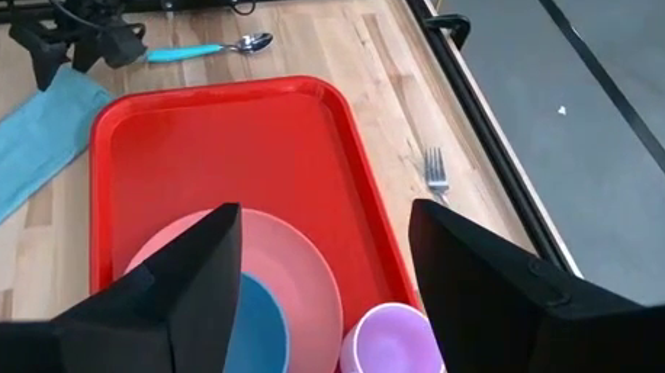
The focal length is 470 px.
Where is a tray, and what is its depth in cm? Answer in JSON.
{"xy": [215, 160], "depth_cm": 62.6}
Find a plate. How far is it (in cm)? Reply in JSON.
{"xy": [294, 260], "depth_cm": 54.7}
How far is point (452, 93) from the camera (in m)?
0.732
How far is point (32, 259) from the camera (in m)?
0.532
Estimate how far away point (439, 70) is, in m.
0.757
